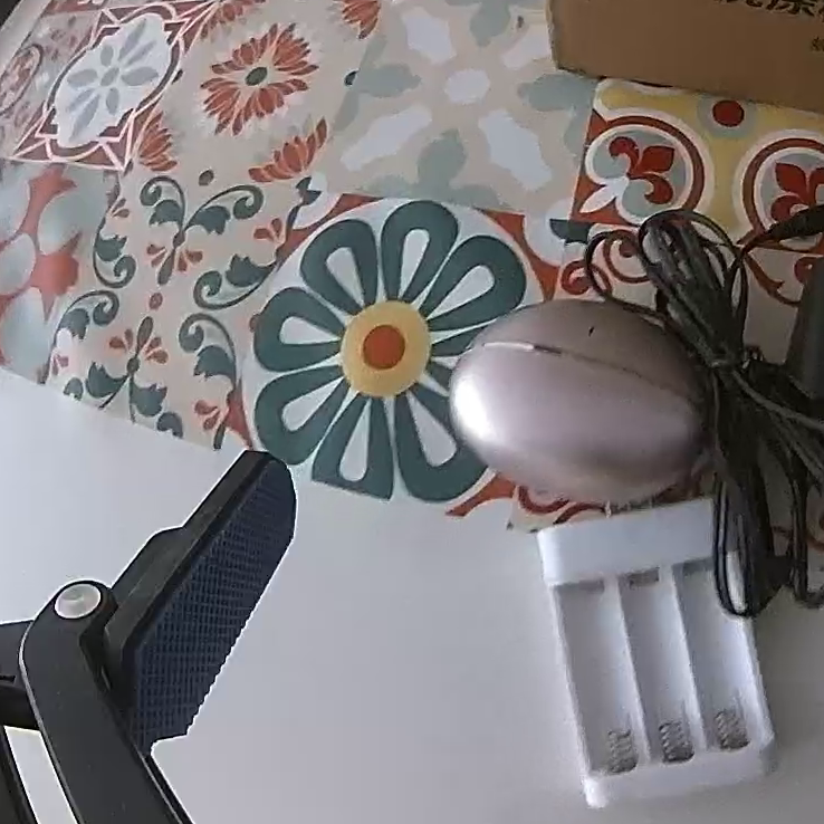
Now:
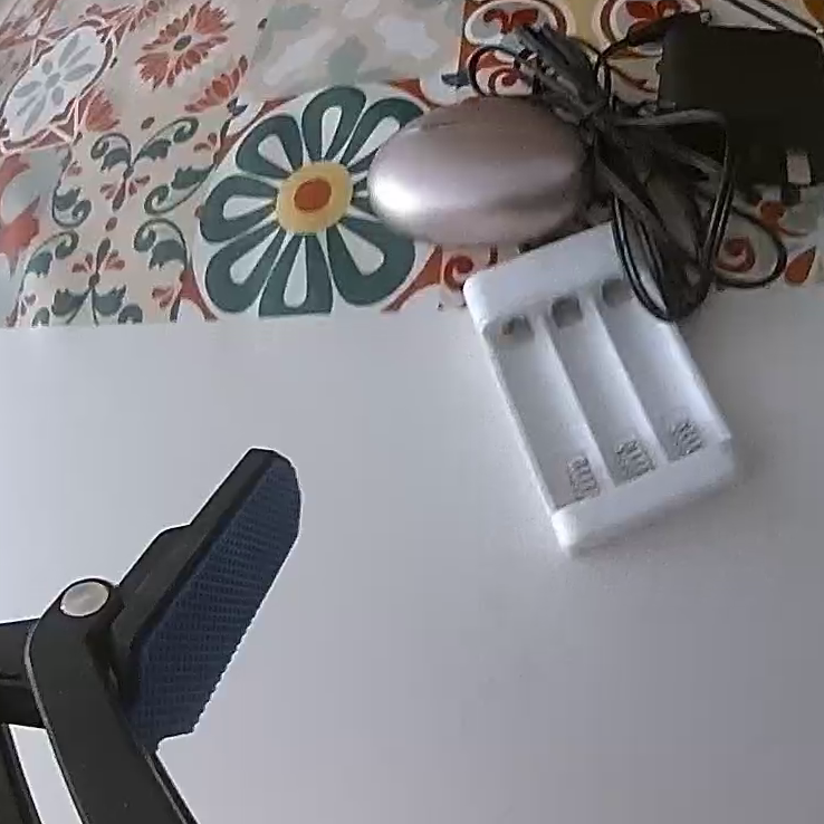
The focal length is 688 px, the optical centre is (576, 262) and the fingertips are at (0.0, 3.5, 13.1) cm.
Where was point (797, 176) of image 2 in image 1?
out of view
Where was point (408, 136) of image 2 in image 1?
[507, 345]
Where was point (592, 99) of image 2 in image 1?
[722, 349]
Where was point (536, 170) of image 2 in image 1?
[644, 428]
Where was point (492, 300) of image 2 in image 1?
[568, 561]
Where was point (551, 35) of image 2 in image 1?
[688, 228]
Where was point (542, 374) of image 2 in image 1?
[604, 641]
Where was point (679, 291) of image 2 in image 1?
[764, 594]
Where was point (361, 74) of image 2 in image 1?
[455, 189]
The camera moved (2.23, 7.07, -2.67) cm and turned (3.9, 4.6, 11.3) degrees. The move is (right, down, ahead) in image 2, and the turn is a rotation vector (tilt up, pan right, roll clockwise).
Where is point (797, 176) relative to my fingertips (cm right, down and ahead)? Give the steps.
Same point in image 1: out of view, so can't triangulate
Depth by eye ≈ 17.6 cm
Right of the camera ≈ 5.9 cm
Down from the camera ≈ -2.3 cm
From the fingertips = (right, down, depth) − fingertips = (5.9, -2.3, 17.6) − (0.0, 3.5, 13.1) = (5.9, -5.8, 4.5) cm
Between the fingers? no
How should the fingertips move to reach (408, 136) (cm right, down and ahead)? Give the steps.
Same point in image 1: (507, 345)
Lens distortion: small
Corrected for the turn = (507, 345) rotated by (-3.9, -4.6, -11.3) degrees = (473, 412)
Parallax in y = 412 − 136 = 276 px
Pixels from centre = 412 − 262 = 150 px
Depth = (focal length × move down − pixels from centre × move ahead) ÷ parallax = (688 × 7.07 − 150 × (-2.67)) ÷ 276 = (4864.16 − (-400.5)) ÷ 276 = 5264.66 ÷ 276 = 19.1 cm
Right of the camera ≈ -4.8 cm
Down from the camera ≈ -3.6 cm
From the fingertips = (right, down, depth) − fingertips = (-4.8, -3.6, 19.1) − (0.0, 3.5, 13.1) = (-4.8, -7.1, 6.0) cm
Between the fingers? no
